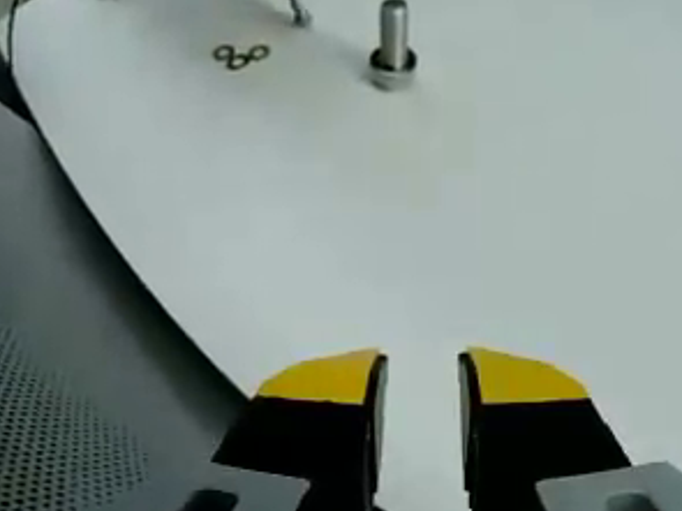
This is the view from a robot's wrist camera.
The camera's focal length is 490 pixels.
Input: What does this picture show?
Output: A gripper with black and yellow fingers is over a white surface that has three small dark rings touching each other and an upright silver metal piece on it, with a gray perforated surface at the lower left.
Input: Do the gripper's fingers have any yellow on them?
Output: Yes, both fingers have yellow sections.
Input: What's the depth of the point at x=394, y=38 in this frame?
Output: Depth: 310 mm.
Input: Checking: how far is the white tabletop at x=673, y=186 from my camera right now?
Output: 282 mm or so.
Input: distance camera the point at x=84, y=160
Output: I'd say 333 mm.
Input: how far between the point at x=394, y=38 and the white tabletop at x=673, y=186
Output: Looks like 227 mm.
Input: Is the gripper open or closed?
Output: It is open.
